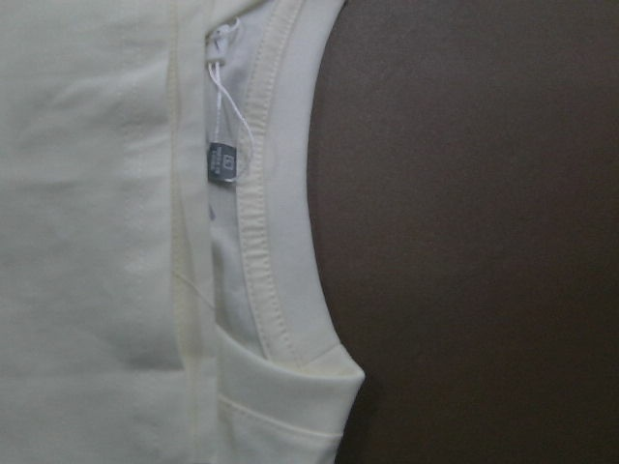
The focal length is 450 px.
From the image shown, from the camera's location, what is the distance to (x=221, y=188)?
0.177m

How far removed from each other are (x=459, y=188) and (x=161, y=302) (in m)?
0.129

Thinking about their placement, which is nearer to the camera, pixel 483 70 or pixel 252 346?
pixel 252 346

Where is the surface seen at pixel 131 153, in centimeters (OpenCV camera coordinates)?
(-7.0, -3.0, 17.5)

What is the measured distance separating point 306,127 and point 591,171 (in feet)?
0.412

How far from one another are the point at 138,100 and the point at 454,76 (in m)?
0.133

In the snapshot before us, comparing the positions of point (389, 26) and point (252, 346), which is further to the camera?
point (389, 26)

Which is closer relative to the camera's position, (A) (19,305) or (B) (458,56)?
(A) (19,305)

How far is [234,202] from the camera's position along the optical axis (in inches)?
6.96

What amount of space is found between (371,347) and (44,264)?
0.421 feet

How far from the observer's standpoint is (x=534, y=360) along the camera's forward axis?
7.08 inches

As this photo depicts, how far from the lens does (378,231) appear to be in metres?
0.182

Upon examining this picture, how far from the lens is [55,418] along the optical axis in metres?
0.160

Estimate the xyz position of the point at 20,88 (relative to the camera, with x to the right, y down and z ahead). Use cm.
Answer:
(-11.5, -5.6, 17.6)

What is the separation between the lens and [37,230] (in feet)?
0.555

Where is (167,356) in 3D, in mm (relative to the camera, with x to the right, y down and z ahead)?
(-53, 47, 166)

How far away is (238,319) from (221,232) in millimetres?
34

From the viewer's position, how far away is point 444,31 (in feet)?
0.650

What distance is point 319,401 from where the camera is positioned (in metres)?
0.167

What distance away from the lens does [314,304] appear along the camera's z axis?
0.174m

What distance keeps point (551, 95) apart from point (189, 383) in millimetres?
194
